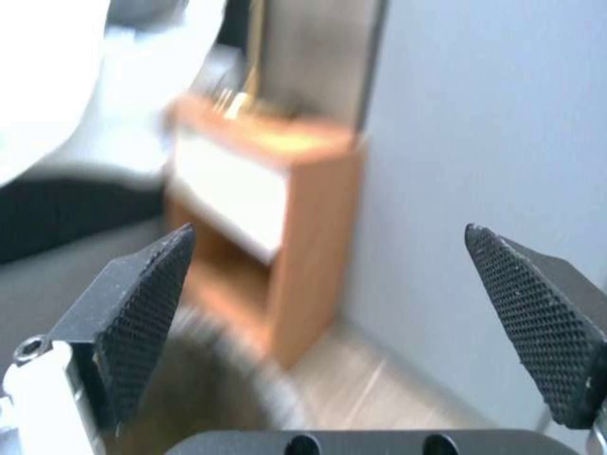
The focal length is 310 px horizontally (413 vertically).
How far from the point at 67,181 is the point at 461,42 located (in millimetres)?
810

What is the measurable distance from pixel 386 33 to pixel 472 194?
0.333 meters

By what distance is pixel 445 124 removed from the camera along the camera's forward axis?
2.167 feet

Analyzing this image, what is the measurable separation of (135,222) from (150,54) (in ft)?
0.952

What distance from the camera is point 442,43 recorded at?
0.630 m

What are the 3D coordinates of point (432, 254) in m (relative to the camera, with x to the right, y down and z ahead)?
(0.310, 0.048, 0.736)

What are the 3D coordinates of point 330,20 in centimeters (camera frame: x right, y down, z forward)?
(6.6, -39.4, 77.1)

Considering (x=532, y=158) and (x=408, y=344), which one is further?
(x=408, y=344)

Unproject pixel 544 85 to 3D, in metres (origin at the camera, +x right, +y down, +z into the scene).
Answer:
(0.435, -0.194, 0.548)

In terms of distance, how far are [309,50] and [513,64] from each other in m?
0.476

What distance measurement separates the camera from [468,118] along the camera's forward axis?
631mm

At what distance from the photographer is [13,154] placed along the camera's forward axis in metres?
0.425

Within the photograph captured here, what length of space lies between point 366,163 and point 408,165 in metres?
0.109

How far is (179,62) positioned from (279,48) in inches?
11.68

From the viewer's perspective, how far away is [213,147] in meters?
0.655

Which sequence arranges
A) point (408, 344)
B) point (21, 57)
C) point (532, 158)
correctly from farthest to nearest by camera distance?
point (408, 344) > point (532, 158) > point (21, 57)

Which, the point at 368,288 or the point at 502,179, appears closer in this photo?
the point at 502,179

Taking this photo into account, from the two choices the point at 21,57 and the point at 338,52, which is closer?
the point at 21,57

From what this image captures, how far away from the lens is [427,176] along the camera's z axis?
0.705 meters

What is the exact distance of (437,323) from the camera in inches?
30.12

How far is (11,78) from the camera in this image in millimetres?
415

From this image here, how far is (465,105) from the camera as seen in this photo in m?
0.630

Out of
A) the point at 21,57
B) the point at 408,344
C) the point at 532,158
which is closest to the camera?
the point at 21,57
